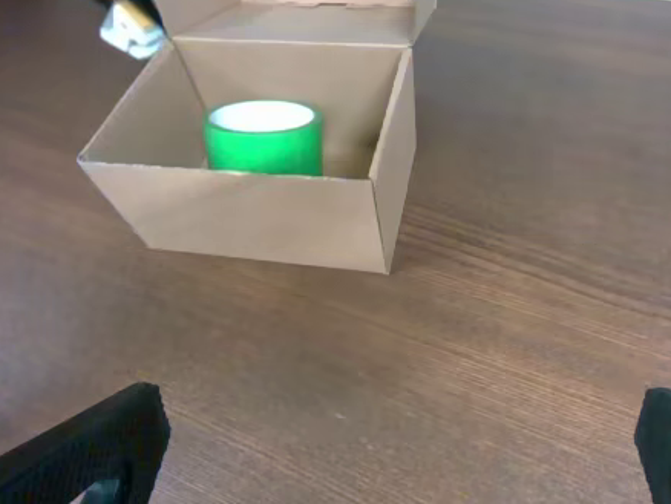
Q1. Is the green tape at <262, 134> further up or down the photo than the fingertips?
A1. The green tape at <262, 134> is further up in the photo.

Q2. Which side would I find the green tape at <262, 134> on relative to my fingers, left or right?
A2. Left, judging by the image.

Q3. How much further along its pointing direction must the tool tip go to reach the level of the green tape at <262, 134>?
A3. Around 26.3 centimeters to go.

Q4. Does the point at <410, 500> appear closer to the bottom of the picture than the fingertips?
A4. Yes.

